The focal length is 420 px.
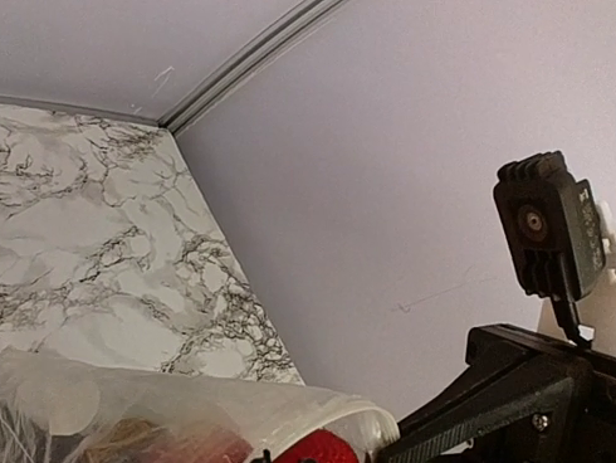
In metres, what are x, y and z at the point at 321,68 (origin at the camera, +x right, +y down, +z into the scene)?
(0.022, -0.247, 0.614)

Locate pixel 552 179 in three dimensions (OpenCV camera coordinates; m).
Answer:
(0.085, -0.019, 0.131)

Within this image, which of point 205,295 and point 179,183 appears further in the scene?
point 179,183

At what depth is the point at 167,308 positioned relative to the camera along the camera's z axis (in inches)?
17.82

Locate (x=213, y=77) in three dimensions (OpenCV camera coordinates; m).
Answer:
(-0.150, -0.250, 0.643)

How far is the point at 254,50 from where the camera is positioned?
2.040 ft

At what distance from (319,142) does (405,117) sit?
131 millimetres

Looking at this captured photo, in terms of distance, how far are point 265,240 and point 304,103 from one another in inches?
8.65

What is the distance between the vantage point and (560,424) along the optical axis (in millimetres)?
127

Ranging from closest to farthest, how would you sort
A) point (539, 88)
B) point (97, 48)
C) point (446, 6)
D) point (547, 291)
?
point (547, 291), point (97, 48), point (539, 88), point (446, 6)

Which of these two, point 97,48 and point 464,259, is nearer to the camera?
point 97,48

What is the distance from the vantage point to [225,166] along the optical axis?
0.676 m

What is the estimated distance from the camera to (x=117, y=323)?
380 millimetres

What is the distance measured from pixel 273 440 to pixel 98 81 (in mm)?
542

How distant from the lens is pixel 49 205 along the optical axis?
14.81 inches

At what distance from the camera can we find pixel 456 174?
558 millimetres

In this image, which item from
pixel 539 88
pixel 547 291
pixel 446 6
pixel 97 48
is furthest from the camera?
pixel 446 6

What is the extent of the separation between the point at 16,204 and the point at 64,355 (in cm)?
15.4

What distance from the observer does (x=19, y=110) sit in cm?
39.2

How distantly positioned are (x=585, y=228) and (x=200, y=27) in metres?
0.533

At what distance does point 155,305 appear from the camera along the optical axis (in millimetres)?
440

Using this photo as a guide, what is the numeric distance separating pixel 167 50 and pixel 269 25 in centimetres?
16.7
